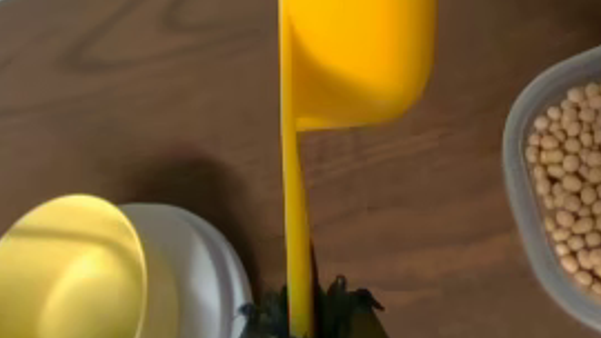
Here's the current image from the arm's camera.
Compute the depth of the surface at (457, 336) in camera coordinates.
I'd estimate 35.4 cm.
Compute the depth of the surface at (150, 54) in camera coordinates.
I'd estimate 51.9 cm.
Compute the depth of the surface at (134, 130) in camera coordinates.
I'd estimate 49.7 cm.
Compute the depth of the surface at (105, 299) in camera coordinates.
I'd estimate 40.0 cm.
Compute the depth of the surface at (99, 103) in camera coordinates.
I'd estimate 52.3 cm.
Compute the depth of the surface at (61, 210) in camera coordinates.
I'd estimate 38.2 cm.
